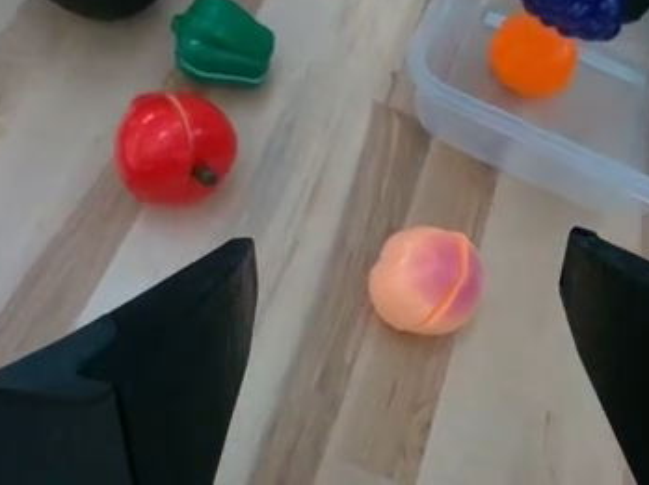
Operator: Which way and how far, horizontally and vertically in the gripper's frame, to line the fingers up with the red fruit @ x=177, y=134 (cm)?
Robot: Aligning the claw with the red fruit @ x=177, y=134 in the tool frame takes 9.2 centimetres to the left and 3.1 centimetres down.
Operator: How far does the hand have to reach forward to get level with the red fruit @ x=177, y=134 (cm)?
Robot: Around 17.3 centimetres to go.
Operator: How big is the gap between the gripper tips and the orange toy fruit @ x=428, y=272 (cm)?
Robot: Roughly 17.4 centimetres.
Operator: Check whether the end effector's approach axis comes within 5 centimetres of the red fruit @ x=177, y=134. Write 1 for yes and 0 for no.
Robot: 0
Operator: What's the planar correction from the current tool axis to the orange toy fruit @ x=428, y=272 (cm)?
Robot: Move 2.6 centimetres to the right and 8.9 centimetres down.
